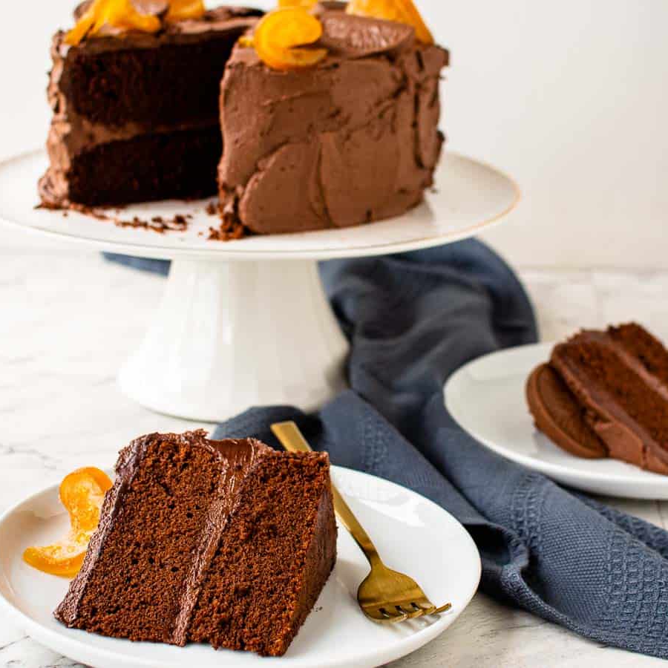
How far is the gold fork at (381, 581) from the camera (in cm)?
55.4
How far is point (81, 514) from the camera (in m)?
0.594
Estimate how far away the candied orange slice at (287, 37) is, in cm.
72.2
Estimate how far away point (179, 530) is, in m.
0.553
